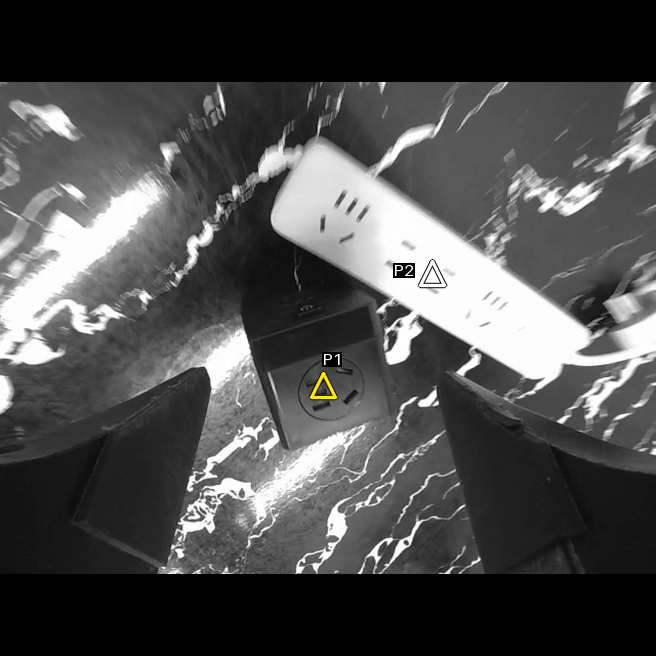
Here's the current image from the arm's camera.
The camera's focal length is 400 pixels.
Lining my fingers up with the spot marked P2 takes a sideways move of 5.4 cm right.
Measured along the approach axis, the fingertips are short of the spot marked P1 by 1.4 cm.
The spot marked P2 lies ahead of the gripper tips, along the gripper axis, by 7.6 cm.
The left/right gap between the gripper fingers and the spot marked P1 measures 0.1 cm left.
